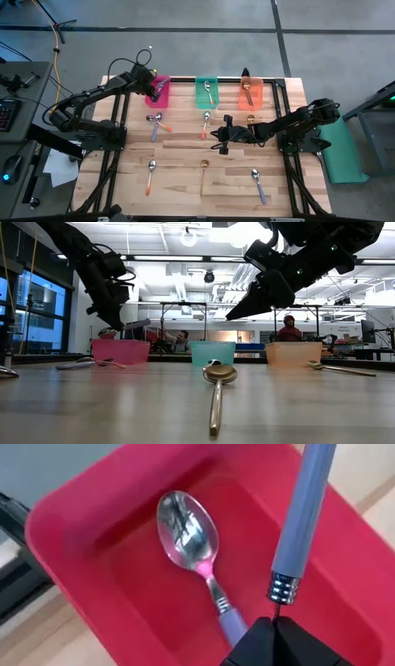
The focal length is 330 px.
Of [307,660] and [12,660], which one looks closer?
[307,660]

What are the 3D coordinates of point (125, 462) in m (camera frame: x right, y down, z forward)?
(-0.034, -0.045, 0.170)

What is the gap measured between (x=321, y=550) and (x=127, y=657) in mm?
126

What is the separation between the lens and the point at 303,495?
3.72 inches

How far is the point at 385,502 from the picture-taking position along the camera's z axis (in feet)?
0.69

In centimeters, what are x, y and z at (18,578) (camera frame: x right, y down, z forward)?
(-10.7, 1.5, 21.4)

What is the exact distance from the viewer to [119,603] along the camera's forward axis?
0.20 metres

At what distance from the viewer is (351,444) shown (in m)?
0.23

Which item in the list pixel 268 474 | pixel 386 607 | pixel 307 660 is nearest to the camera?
pixel 307 660

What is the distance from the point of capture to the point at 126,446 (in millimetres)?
164

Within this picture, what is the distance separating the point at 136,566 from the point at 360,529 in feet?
0.45

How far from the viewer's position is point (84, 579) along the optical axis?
0.18 metres

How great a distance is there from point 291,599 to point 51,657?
170 millimetres

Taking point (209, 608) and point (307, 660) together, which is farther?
point (209, 608)

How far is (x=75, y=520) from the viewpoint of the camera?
17.5cm

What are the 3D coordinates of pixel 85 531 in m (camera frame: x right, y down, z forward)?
(-0.059, -0.012, 0.187)

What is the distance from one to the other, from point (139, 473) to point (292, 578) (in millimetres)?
116

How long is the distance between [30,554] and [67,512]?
0.06 metres

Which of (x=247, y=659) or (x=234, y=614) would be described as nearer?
(x=247, y=659)

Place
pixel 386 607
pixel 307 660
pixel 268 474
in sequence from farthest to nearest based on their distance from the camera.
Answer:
pixel 268 474 → pixel 386 607 → pixel 307 660

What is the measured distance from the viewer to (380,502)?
0.21m

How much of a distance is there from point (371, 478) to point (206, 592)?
0.14 m

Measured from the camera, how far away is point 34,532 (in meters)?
0.16
